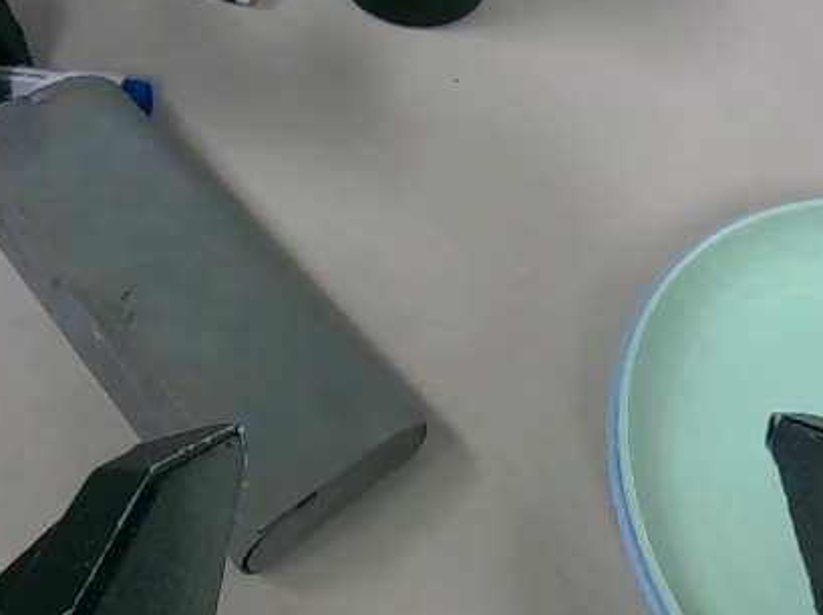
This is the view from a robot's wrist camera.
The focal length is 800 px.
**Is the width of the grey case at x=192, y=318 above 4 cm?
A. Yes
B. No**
A

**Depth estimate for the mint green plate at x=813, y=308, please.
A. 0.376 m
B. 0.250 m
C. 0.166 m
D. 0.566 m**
B

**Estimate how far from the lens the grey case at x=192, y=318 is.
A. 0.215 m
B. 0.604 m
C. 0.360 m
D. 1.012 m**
A

